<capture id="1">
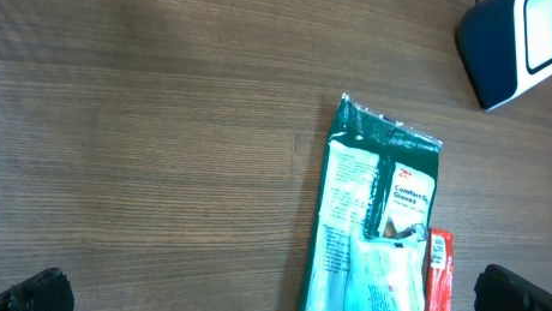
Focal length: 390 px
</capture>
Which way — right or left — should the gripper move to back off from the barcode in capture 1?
left
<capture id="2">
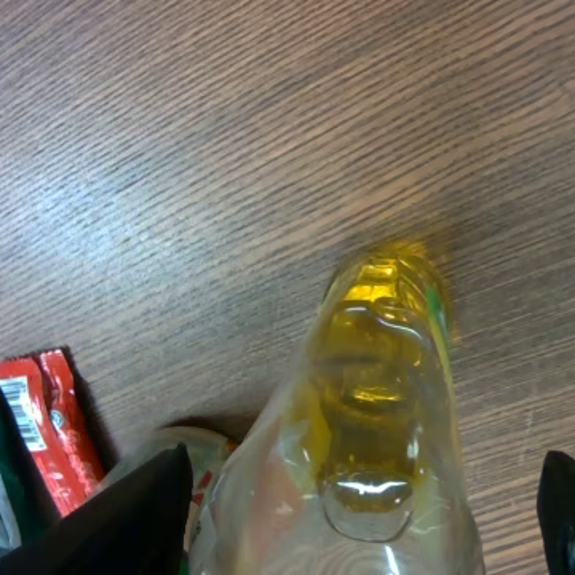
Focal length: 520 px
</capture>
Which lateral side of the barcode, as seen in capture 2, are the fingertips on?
right
